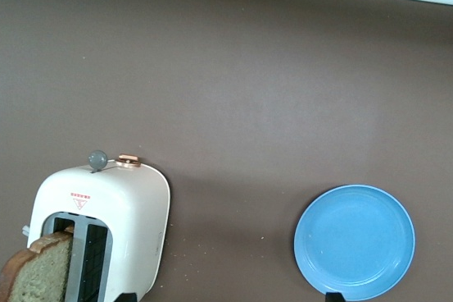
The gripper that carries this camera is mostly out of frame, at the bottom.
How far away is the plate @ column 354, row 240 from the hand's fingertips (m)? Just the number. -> 0.418
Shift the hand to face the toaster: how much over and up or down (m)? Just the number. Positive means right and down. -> (-0.154, -0.018)
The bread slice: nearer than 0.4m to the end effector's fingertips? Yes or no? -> Yes
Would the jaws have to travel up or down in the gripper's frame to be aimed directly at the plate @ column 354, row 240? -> down
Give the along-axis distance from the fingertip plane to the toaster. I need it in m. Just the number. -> 0.213
